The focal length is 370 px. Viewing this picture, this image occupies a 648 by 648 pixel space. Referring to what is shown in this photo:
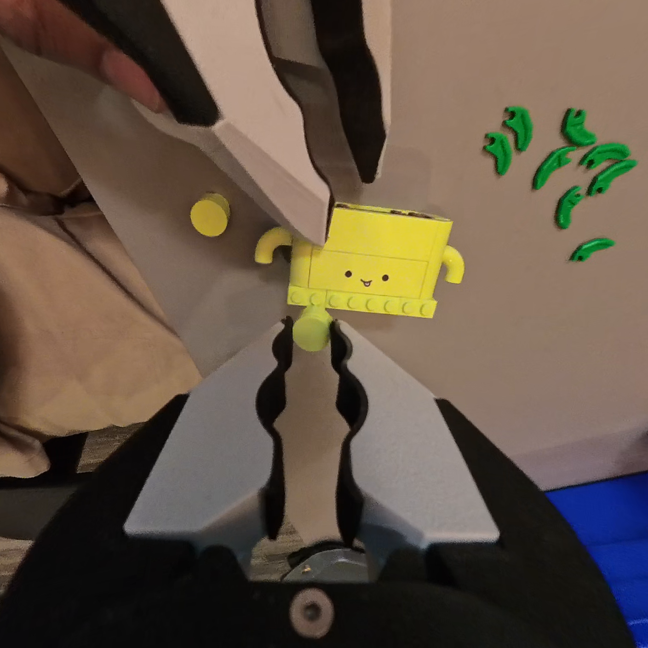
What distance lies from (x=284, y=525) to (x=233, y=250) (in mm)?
1735

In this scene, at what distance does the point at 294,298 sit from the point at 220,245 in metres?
0.06

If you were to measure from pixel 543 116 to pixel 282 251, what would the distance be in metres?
0.12

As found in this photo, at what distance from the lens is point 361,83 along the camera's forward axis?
4.74 inches

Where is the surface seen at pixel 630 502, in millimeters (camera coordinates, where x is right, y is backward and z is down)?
(243, -292, 144)

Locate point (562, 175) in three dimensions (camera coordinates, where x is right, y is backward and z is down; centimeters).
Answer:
(10.6, -17.7, -6.5)

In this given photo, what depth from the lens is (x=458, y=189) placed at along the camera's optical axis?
0.585 ft

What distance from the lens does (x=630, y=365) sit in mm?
243

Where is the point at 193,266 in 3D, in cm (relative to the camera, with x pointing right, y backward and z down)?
(-6.8, -19.3, -2.8)

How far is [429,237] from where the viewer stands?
151mm

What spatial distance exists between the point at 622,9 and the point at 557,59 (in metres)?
0.02

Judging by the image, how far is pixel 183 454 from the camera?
0.245 ft

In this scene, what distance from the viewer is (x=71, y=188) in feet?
0.95

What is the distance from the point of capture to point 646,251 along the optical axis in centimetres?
19.9

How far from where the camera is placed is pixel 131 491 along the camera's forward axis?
66 mm

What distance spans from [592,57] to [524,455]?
0.837 ft

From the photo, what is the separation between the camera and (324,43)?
114 millimetres
